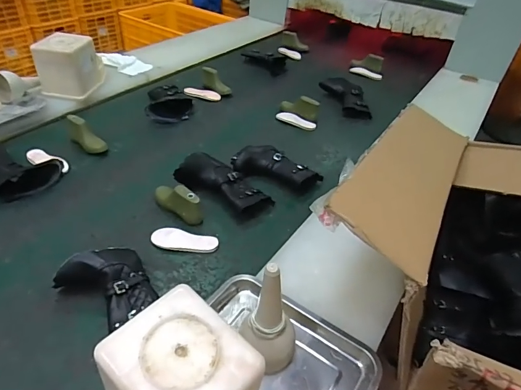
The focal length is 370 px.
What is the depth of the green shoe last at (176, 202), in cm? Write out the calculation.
Endpoints: (156, 188), (203, 218)
True size ≈ 13.1 cm
Apparent size = √((203 - 156)² + (218 - 188)²) = 56 px
Distance from the camera = focal length × true size / apparent size = 370 × 13.1 / 56 = 86.6 cm
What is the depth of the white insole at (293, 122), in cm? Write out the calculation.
Endpoints: (277, 113), (315, 128)
True size ≈ 14.3 cm
Apparent size = √((315 - 277)² + (128 - 113)²) = 41 px
Distance from the camera = focal length × true size / apparent size = 370 × 14.3 / 41 = 129.0 cm
